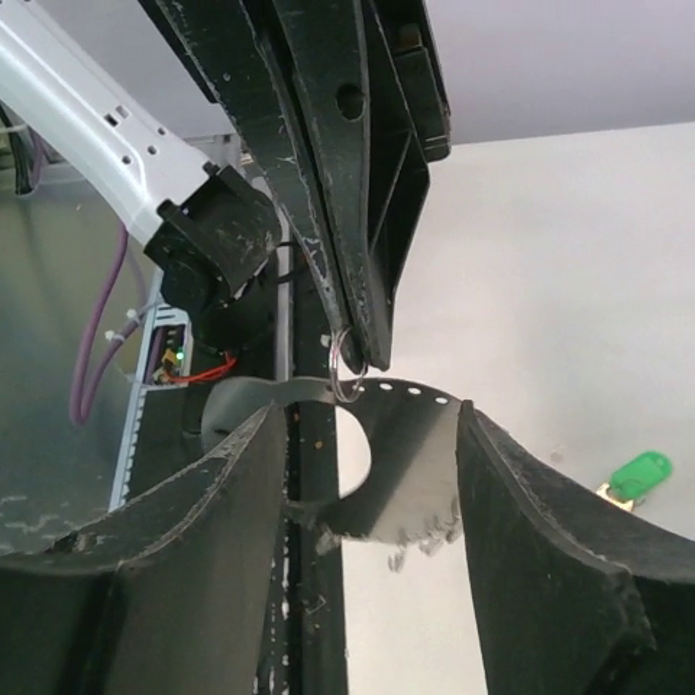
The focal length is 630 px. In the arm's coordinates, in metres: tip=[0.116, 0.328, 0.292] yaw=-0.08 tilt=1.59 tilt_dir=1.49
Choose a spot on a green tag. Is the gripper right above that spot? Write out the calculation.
Green tag: pixel (633, 481)
Where the gripper would land: (402, 682)
Gap right in the picture ~ 0.163 m
Gap up in the picture ~ 0.121 m
Picture right, in the arm's axes = (cos(yaw), sin(yaw)) = (cos(-0.08), sin(-0.08)) = (0.997, -0.080)
Picture up, in the arm's axes = (-sin(yaw), cos(yaw)) = (0.080, 0.997)
Move = gap right * picture right + gap up * picture up = 0.163 * (0.997, -0.080) + 0.121 * (0.080, 0.997) = (0.172, 0.108) m
Target = tip + move = (0.116, 0.328) + (0.172, 0.108) = (0.288, 0.436) m
Length of the move = sqrt(0.172**2 + 0.108**2) = 0.203 m
Lined up (within 0.02 m)? 0.203 >= 0.02, so no
